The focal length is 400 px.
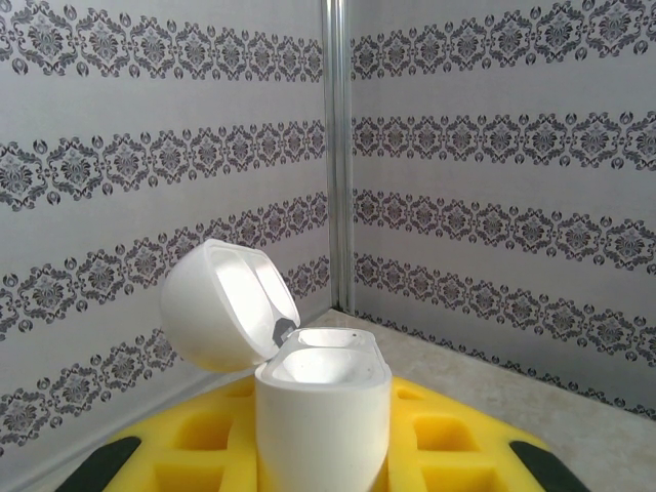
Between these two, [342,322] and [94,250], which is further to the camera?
[342,322]

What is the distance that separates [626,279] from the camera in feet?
1.774

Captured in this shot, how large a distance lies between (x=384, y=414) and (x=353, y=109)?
74.7cm

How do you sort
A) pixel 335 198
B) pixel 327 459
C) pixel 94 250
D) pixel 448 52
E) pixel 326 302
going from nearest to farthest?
pixel 327 459
pixel 94 250
pixel 448 52
pixel 335 198
pixel 326 302

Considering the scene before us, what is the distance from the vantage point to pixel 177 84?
53.2cm

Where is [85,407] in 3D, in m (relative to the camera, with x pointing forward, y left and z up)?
(0.513, 0.303, -0.203)

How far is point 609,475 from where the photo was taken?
43.7 cm

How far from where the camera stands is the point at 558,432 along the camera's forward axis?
1.629ft

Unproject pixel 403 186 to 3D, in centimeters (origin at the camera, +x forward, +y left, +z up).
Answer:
(72.7, -14.8, 11.4)

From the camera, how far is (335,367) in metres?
0.072

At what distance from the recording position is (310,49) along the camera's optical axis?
2.293 feet

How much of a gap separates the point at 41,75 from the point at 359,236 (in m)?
0.572

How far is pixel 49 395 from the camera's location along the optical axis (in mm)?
478

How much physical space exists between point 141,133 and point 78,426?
38.3cm

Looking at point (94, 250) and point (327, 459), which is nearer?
point (327, 459)

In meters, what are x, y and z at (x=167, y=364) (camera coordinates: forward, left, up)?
(0.596, 0.228, -0.171)

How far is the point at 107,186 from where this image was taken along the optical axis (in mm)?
489

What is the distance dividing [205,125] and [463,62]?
0.394m

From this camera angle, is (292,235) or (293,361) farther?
(292,235)

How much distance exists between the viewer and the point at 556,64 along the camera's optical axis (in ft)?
1.729

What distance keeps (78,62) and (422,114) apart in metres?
0.491

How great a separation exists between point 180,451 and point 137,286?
53.0 centimetres

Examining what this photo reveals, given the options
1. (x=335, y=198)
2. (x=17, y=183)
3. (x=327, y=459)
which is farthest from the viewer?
(x=335, y=198)
